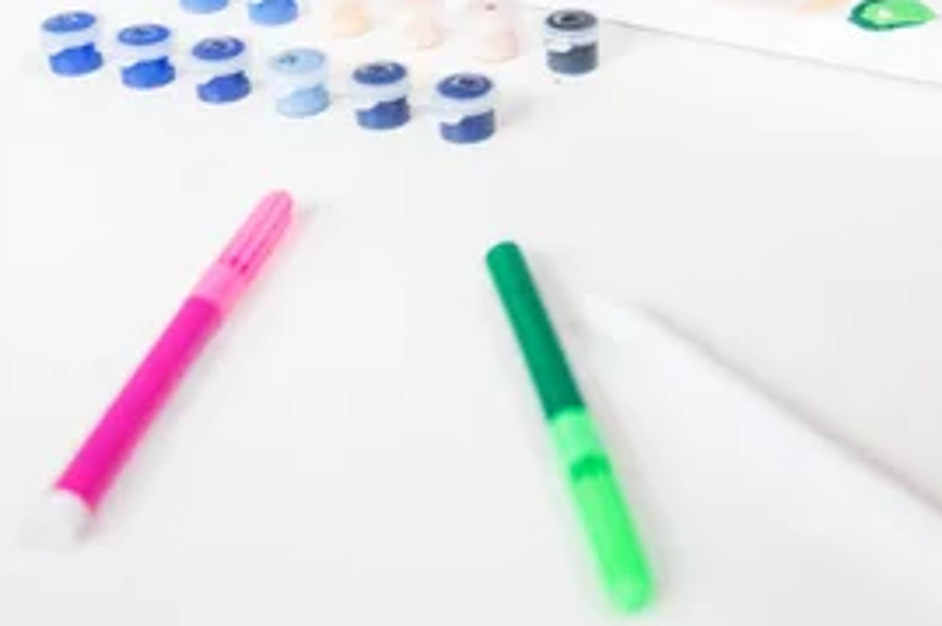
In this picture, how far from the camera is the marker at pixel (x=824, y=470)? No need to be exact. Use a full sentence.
Along the camera's viewing axis, the marker at pixel (x=824, y=470) is 724 millimeters out.
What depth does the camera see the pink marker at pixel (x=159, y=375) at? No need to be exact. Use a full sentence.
From the viewpoint of this photo, the pink marker at pixel (x=159, y=375) is 760 millimeters away.
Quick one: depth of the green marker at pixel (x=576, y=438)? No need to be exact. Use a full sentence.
The green marker at pixel (x=576, y=438) lies at roughly 732 millimeters from the camera.
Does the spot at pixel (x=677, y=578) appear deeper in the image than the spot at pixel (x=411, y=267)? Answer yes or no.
no
